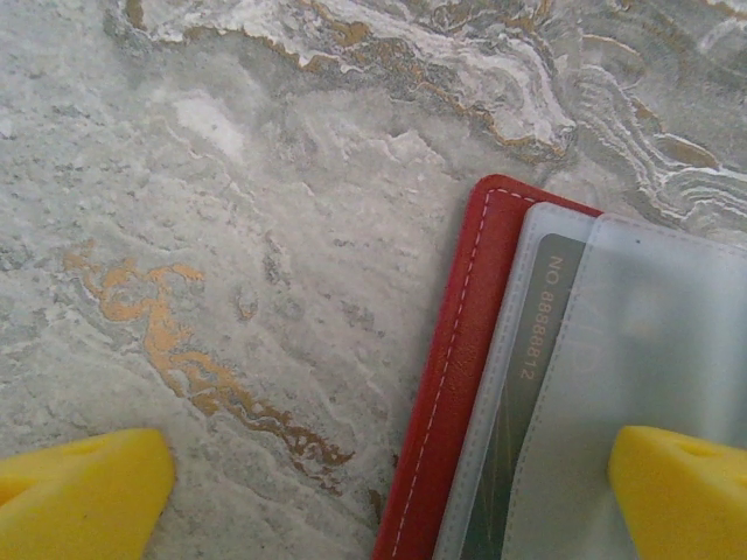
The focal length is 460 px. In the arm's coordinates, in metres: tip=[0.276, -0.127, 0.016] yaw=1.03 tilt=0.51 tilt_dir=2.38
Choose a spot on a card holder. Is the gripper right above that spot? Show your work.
Card holder: pixel (449, 385)
Going straight down, the gripper lands at: (382, 445)
Gap right in the picture: about 0.013 m
Gap up in the picture: about 0.013 m
Picture right, in the arm's axes = (cos(yaw), sin(yaw)) = (cos(1.03), sin(1.03)) = (0.515, 0.857)
Picture up, in the arm's axes = (-sin(yaw), cos(yaw)) = (-0.857, 0.515)
Move = gap right * picture right + gap up * picture up = 0.013 * (0.515, 0.857) + 0.013 * (-0.857, 0.515) = (-0.004, 0.018) m
Goal = tip + move = (0.276, -0.127) + (-0.004, 0.018) = (0.272, -0.109) m
Distance to move = sqrt((-0.004)^2 + 0.018^2) = 0.018 m
Lined up (within 0.02 m)? 0.018 < 0.02, so yes
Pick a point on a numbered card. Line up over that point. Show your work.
Numbered card: pixel (537, 338)
Going straight down, the gripper lands at: (382, 445)
Gap right in the picture: about 0.032 m
Gap up in the picture: about 0.023 m
Picture right, in the arm's axes = (cos(yaw), sin(yaw)) = (cos(1.03), sin(1.03)) = (0.515, 0.857)
Picture up, in the arm's axes = (-sin(yaw), cos(yaw)) = (-0.857, 0.515)
Move = gap right * picture right + gap up * picture up = 0.032 * (0.515, 0.857) + 0.023 * (-0.857, 0.515) = (-0.003, 0.039) m
Goal = tip + move = (0.276, -0.127) + (-0.003, 0.039) = (0.273, -0.088) m
Distance to move = sqrt((-0.003)^2 + 0.039^2) = 0.039 m
Lined up before the move (within 0.02 m)? 0.039 >= 0.02, so no
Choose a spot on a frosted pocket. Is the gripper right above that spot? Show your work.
Frosted pocket: pixel (654, 338)
Going straight down, the gripper lands at: (382, 445)
Gap right in the picture: about 0.057 m
Gap up in the picture: about 0.022 m
Picture right, in the arm's axes = (cos(yaw), sin(yaw)) = (cos(1.03), sin(1.03)) = (0.515, 0.857)
Picture up, in the arm's axes = (-sin(yaw), cos(yaw)) = (-0.857, 0.515)
Move = gap right * picture right + gap up * picture up = 0.057 * (0.515, 0.857) + 0.022 * (-0.857, 0.515) = (0.011, 0.060) m
Goal = tip + move = (0.276, -0.127) + (0.011, 0.060) = (0.287, -0.067) m
Distance to move = sqrt(0.011^2 + 0.060^2) = 0.061 m
Lined up (within 0.02 m)? 0.061 >= 0.02, so no
